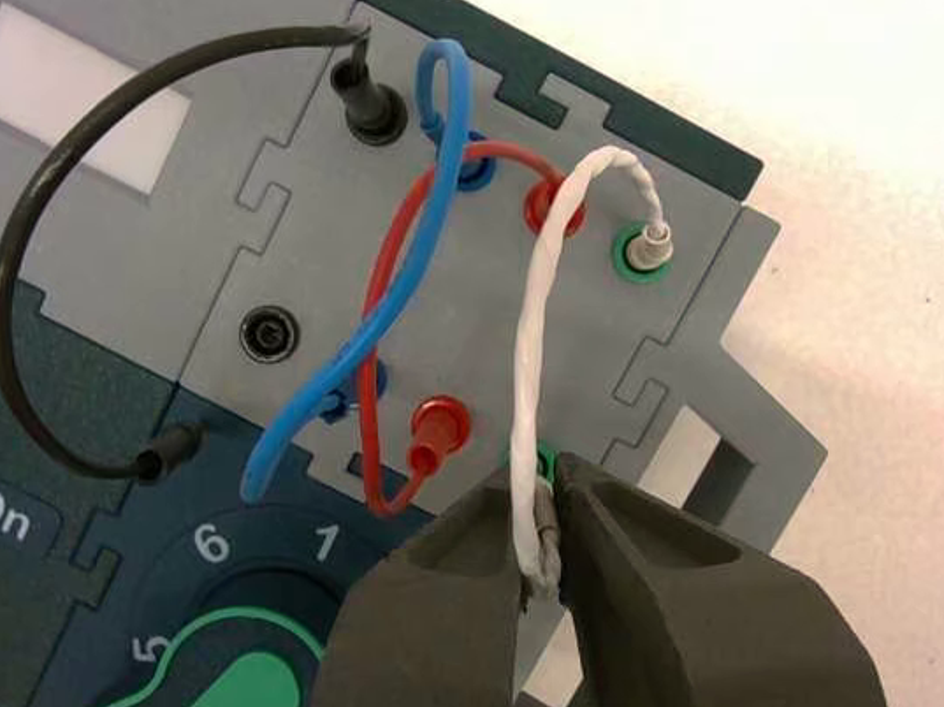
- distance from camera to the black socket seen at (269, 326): 176 mm.
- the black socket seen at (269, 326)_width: 14 mm.
